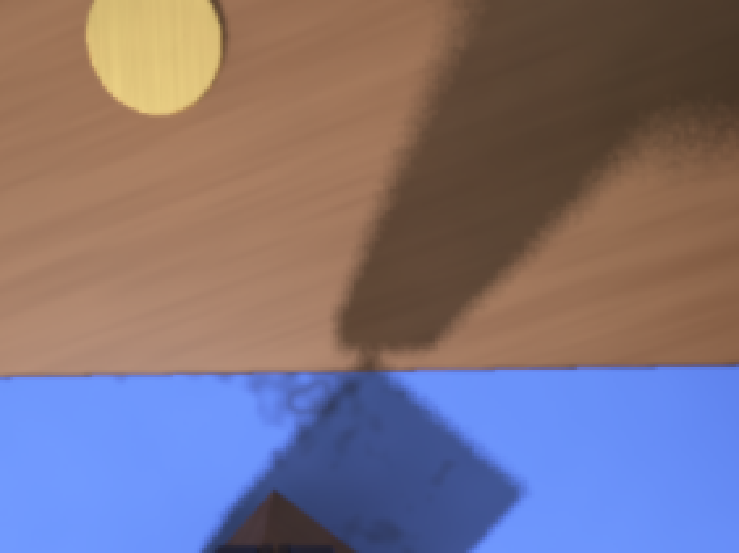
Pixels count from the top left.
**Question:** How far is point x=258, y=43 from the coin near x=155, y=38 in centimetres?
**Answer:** Close to 1.8 cm.

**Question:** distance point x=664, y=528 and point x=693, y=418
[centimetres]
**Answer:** I get 2.5 cm.

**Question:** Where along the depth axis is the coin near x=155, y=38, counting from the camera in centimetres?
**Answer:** Estimated at 12.5 cm.

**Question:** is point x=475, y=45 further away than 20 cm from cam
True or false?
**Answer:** False

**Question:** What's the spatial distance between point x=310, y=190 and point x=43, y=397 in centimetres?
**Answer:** About 6.8 cm.

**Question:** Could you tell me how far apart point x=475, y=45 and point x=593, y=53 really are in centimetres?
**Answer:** Around 2.1 cm, point to point.

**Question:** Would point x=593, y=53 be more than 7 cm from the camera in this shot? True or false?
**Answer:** True

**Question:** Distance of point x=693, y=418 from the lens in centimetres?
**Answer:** Maybe 13.8 cm.

